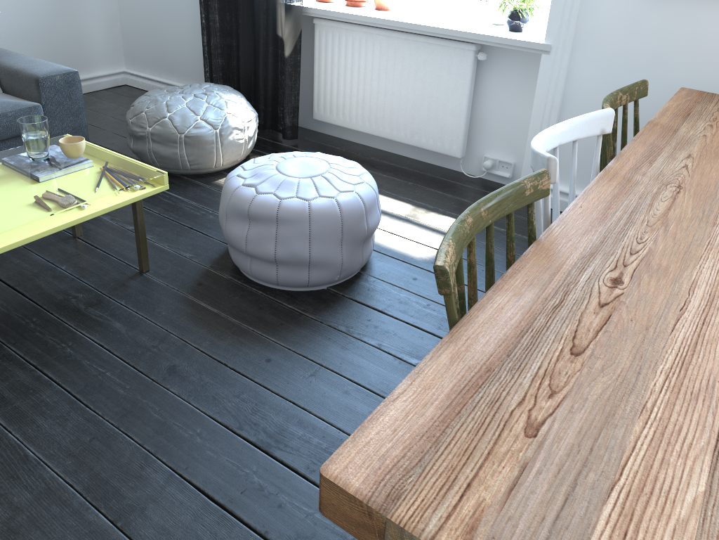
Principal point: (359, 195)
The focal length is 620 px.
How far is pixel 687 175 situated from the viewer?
1.51 meters

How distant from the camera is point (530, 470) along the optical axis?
2.23ft

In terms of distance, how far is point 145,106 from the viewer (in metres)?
3.09

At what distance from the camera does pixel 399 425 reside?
0.72 metres

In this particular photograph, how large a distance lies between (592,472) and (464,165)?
8.94ft

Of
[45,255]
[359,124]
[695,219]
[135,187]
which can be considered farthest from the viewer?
[359,124]

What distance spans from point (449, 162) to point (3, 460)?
8.09ft

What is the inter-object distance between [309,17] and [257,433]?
2.60 meters

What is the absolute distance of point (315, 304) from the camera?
218cm

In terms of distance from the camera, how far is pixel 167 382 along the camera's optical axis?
5.87 feet

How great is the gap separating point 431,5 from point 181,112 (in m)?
1.55

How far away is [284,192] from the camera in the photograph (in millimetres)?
2158

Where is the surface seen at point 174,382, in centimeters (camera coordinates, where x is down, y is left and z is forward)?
(54, 54, 179)

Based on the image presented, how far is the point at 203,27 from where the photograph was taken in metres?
3.80

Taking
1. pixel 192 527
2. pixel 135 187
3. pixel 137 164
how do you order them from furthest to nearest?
pixel 137 164 > pixel 135 187 > pixel 192 527

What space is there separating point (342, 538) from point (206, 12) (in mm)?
3157

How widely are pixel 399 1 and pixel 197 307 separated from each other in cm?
231

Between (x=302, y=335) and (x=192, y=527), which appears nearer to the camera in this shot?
(x=192, y=527)

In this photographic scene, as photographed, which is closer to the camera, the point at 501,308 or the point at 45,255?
the point at 501,308

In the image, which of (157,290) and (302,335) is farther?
(157,290)

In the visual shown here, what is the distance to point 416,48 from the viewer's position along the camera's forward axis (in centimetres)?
318

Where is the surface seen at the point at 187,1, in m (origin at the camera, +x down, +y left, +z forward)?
(-1.26, 1.11, 4.00)

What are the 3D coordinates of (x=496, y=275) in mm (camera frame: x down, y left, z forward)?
(310, -532, 2408)
